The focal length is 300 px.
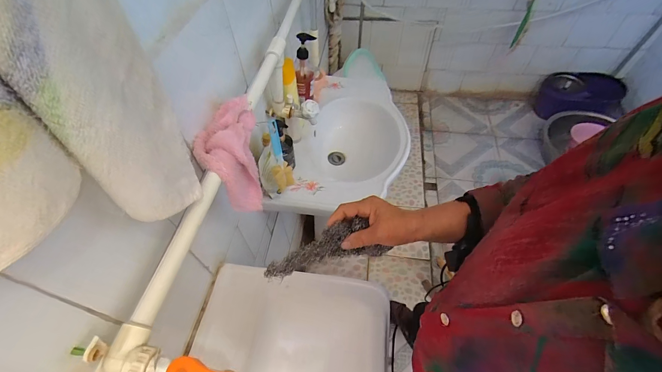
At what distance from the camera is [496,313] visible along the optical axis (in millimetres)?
264

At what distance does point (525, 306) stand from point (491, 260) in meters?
0.062

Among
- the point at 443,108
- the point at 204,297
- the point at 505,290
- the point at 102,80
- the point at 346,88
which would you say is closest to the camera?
the point at 102,80

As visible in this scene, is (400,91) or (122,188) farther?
(400,91)

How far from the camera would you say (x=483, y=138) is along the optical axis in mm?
1907

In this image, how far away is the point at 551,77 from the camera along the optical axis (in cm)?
190.5

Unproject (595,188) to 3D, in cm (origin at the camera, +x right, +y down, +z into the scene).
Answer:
(21.2, 0.2, 23.8)

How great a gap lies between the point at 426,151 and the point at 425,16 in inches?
33.01

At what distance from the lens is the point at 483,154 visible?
1.827 m

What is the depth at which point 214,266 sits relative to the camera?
59.3 cm

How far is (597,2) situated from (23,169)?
2.384 m

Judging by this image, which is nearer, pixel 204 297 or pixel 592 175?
pixel 592 175

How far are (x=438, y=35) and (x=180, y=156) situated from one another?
1.829 metres

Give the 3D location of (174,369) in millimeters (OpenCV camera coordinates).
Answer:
(-148, 173, 280)

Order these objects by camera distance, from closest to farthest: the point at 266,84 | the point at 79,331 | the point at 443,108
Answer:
1. the point at 79,331
2. the point at 266,84
3. the point at 443,108

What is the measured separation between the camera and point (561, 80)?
1.878 m

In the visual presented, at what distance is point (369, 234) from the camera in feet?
1.299

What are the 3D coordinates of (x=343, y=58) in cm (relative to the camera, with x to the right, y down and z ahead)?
(8.9, -90.0, 208.9)

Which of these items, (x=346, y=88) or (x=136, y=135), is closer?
(x=136, y=135)

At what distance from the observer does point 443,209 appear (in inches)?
16.39

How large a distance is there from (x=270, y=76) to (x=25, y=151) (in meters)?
0.582

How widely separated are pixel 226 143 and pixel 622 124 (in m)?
0.465

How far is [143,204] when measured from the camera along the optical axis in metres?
0.304
